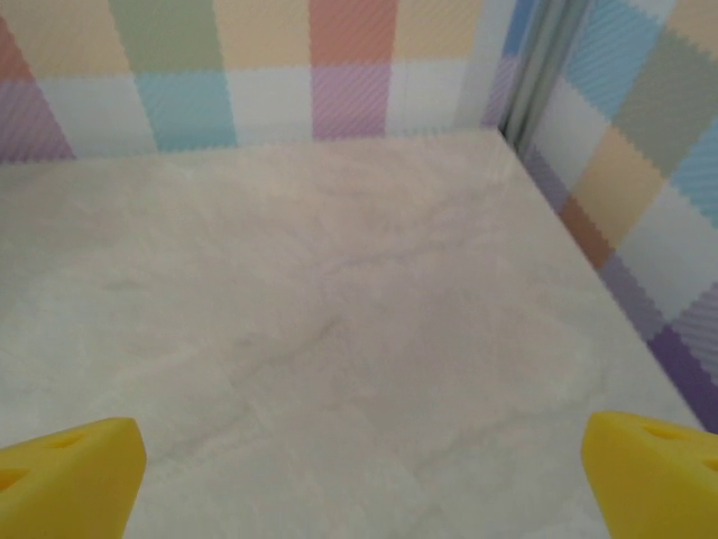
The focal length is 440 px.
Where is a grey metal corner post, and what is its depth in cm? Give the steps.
Location: (545, 62)
Endpoints: (522, 65), (555, 78)
Size in the image = √((555 − 522)² + (78 − 65)²) = 35 px
Real size ≈ 3.9 cm
Distance = focal length × real size ÷ size in the image = 440 × 3.9 ÷ 35 = 49.0 cm
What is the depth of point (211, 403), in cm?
30.2
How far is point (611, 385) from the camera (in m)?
0.324
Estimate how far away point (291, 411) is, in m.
0.301
